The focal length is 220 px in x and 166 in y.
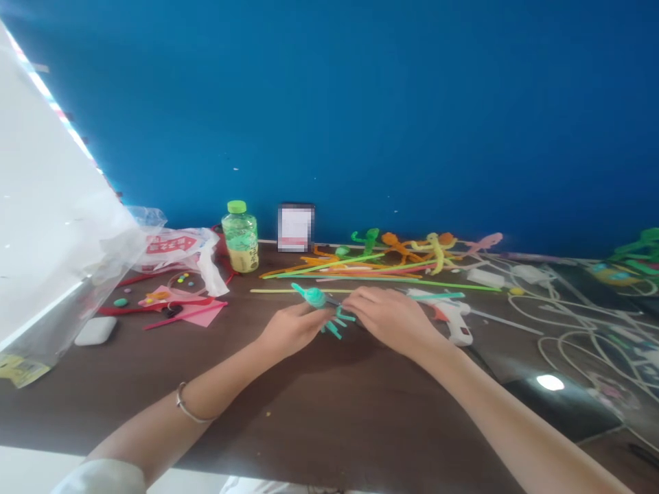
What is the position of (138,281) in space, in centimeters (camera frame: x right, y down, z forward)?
(-39.3, 9.6, 37.4)

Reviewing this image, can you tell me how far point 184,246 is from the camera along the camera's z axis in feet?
1.331

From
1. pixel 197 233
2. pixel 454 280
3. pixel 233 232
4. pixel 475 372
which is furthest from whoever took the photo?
pixel 454 280

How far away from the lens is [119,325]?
296mm

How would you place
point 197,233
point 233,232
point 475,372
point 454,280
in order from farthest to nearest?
point 454,280
point 197,233
point 233,232
point 475,372

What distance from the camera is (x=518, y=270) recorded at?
0.623m

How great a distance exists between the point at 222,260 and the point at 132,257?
6.96 inches

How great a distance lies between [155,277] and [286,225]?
0.325 m

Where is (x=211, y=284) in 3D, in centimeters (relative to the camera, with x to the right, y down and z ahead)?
(-20.8, 8.8, 34.8)

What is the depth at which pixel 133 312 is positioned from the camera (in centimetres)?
31.7

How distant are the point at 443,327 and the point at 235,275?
1.334ft

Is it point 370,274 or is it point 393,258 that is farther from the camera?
point 393,258

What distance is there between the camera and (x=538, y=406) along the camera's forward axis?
370 millimetres

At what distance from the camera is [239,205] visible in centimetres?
33.8

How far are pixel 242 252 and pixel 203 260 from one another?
78 millimetres

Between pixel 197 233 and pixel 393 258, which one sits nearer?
pixel 197 233

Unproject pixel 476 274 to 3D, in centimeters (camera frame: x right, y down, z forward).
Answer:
(30.8, 8.1, 57.5)

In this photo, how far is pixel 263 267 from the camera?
1.593 ft

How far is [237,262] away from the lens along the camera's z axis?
0.422m

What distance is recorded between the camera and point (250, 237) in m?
0.376

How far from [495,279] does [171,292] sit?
67.6 cm

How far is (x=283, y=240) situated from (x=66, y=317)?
0.433 m
